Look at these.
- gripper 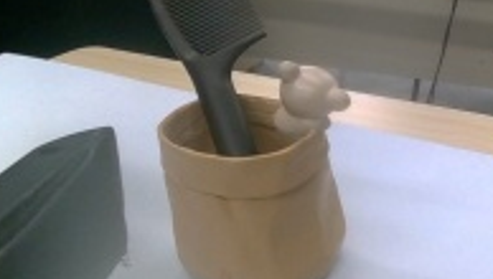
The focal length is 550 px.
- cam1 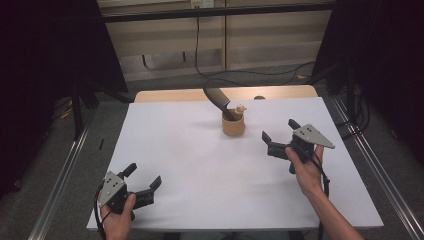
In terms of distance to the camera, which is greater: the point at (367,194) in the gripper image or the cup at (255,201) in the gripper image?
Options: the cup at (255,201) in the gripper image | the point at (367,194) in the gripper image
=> the point at (367,194) in the gripper image
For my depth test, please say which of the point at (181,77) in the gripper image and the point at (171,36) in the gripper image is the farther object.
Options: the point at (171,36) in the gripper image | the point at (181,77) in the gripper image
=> the point at (181,77) in the gripper image
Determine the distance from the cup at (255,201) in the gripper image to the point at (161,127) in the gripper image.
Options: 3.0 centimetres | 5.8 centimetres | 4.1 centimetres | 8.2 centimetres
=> 5.8 centimetres
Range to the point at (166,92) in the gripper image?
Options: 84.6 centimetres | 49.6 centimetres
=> 49.6 centimetres
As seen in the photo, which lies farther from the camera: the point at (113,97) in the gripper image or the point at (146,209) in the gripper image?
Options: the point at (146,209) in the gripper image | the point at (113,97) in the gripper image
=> the point at (113,97) in the gripper image
